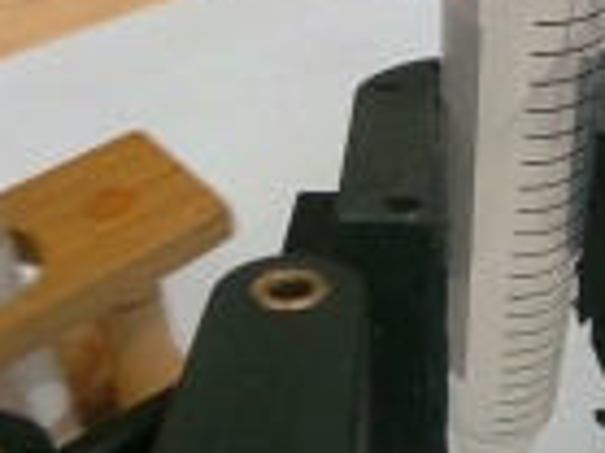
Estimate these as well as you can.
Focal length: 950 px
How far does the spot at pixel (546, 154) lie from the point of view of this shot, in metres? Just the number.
0.080
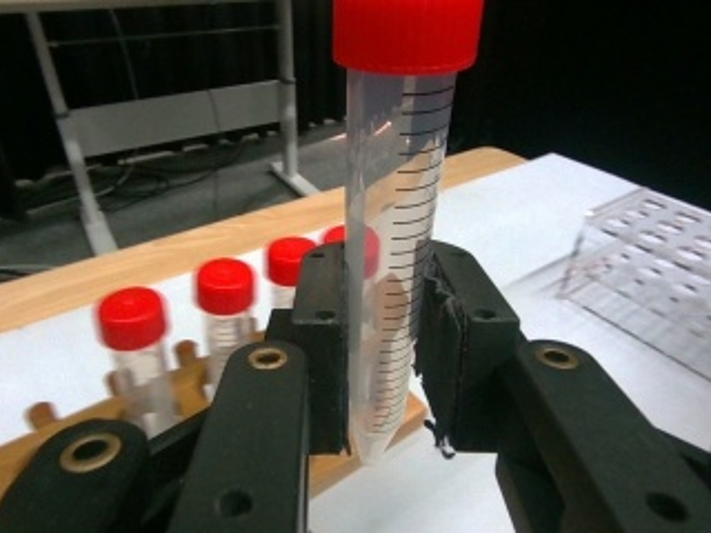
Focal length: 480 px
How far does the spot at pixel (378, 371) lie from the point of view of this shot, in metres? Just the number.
0.095
